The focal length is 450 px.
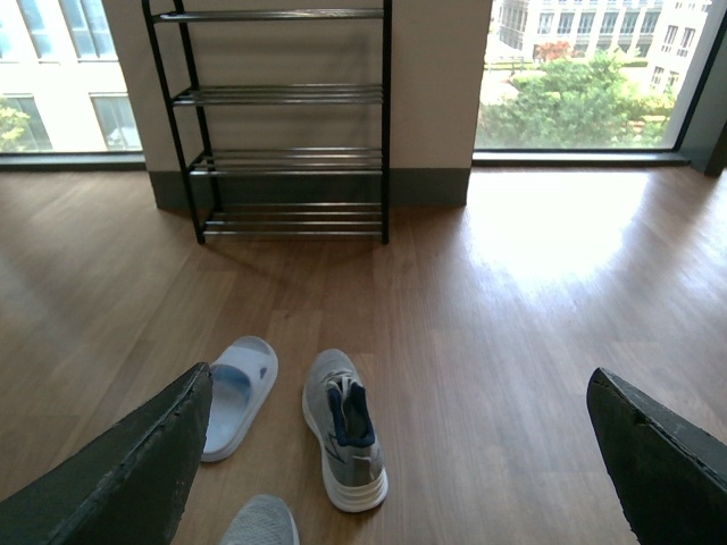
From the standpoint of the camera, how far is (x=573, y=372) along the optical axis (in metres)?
0.79

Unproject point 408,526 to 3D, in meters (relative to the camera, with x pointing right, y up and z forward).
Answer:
(0.057, -0.320, 0.579)

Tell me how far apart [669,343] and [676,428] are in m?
0.94

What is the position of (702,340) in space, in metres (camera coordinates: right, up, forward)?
(0.651, -0.119, 0.861)

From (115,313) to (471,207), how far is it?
1.00m

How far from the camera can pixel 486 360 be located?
0.82 meters

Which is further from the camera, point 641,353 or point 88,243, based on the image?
point 88,243

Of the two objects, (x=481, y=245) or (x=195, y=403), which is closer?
(x=195, y=403)

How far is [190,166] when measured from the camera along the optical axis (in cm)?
121.5

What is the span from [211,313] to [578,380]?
70.6 cm

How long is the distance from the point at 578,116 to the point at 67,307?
1.70 meters

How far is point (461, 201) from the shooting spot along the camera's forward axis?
4.447ft

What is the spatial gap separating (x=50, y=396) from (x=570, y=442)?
0.84 meters

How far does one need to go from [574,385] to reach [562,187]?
94.8cm

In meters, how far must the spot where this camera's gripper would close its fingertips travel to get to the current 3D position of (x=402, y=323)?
0.81

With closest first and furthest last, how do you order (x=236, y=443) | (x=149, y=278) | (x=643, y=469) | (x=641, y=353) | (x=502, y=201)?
(x=643, y=469) → (x=236, y=443) → (x=641, y=353) → (x=149, y=278) → (x=502, y=201)

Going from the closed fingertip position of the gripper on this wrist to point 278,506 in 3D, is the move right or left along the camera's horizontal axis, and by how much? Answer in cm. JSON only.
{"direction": "left", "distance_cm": 11.5}

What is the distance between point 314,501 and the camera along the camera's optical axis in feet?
1.99

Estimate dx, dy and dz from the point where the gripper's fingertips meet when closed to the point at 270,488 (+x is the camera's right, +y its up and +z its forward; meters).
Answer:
(-0.136, -0.268, 0.521)

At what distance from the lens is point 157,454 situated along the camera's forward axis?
76 millimetres

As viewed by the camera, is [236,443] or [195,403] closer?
[195,403]

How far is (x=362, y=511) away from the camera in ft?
1.95

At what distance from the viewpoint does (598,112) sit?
1.63 m

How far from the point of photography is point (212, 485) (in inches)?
24.49

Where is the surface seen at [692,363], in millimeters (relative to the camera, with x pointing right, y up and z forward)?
(590, -154, 805)

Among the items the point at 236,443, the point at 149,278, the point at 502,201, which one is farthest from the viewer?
the point at 502,201

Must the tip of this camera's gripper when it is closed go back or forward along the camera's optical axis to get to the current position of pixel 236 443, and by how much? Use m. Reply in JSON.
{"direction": "forward", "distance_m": 0.569}
